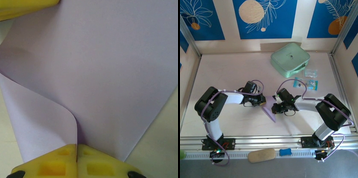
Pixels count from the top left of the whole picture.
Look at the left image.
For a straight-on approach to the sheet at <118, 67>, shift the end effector 1.9cm to the right and 4.8cm up.
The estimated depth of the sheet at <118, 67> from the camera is 7.6cm.
